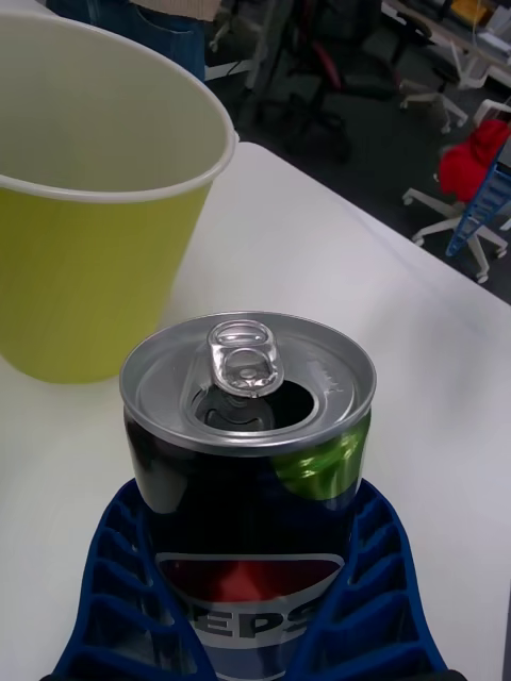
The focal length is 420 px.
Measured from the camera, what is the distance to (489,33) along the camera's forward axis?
277.6 cm

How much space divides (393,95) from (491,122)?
53.1cm

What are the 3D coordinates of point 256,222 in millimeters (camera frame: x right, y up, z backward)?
(3, 178, -619)

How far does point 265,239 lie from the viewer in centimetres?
60.2

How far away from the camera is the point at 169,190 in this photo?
0.752ft

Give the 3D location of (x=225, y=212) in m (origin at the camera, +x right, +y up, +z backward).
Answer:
(-0.042, 0.190, -0.609)

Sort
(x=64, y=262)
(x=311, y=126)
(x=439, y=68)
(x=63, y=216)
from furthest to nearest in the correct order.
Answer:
(x=439, y=68) → (x=311, y=126) → (x=64, y=262) → (x=63, y=216)

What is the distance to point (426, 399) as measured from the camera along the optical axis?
1.691 feet

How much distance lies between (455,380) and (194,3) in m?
0.822

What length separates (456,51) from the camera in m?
3.294

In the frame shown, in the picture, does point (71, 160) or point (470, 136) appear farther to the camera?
point (470, 136)

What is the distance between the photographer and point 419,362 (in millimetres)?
553

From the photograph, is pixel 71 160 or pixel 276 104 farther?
pixel 276 104

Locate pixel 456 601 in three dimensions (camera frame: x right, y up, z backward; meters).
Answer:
(0.184, -0.237, -0.378)

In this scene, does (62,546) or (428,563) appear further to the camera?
(428,563)

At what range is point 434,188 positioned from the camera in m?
2.817

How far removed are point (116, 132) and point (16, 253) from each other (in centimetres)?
18.2

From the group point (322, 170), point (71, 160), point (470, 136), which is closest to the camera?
point (71, 160)

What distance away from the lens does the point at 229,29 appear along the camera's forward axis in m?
3.128

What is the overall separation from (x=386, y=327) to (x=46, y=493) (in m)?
0.447

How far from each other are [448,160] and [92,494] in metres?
2.387

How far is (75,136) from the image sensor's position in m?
0.360

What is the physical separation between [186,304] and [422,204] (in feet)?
8.439
